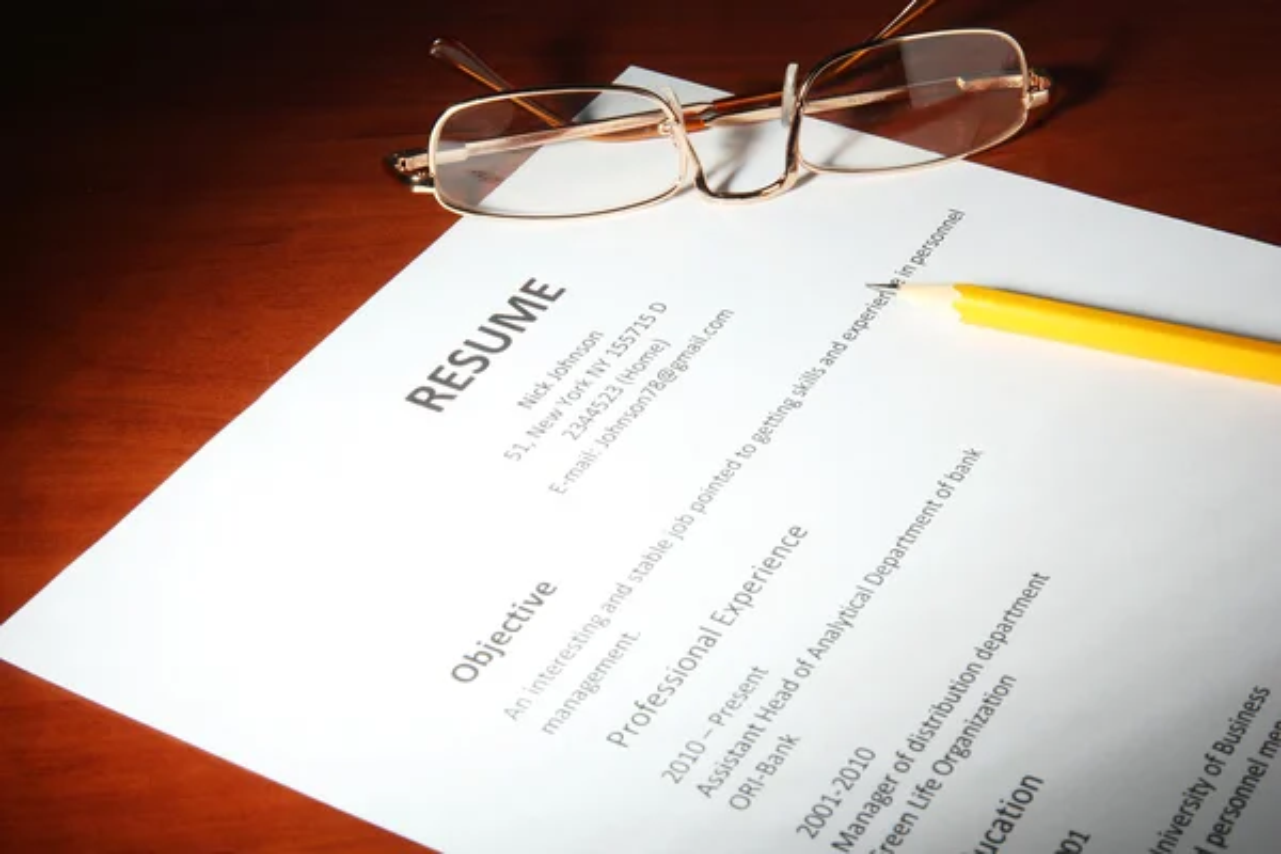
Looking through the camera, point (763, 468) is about 16 inches away.
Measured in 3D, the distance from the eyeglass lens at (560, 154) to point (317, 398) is 3 inches.
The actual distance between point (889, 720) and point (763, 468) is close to 2 inches.
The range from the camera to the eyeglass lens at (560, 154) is 19 inches.
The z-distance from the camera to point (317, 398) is 17 inches.
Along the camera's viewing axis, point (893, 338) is 17 inches out.
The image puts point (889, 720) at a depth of 15 inches.
